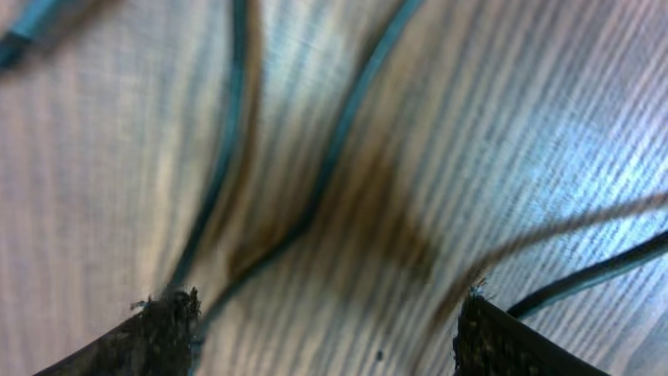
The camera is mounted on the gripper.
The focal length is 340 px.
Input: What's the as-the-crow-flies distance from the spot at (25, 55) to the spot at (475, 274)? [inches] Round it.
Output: 6
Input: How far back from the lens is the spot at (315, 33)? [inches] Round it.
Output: 4
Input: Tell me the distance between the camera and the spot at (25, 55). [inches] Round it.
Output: 4
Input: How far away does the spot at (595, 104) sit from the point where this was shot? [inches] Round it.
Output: 4
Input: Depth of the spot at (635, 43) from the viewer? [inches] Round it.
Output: 3
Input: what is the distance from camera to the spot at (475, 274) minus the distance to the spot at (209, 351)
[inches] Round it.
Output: -1
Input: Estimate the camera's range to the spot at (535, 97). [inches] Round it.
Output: 4
